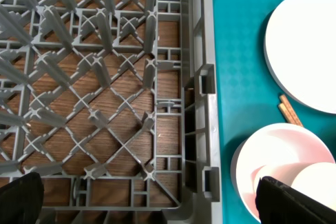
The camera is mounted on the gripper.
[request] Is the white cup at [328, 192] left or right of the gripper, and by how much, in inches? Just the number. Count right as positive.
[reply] 6.6
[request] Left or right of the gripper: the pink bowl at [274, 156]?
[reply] right
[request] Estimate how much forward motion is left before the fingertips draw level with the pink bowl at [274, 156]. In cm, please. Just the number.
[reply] 14.0
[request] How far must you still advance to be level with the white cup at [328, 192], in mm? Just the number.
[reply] 80
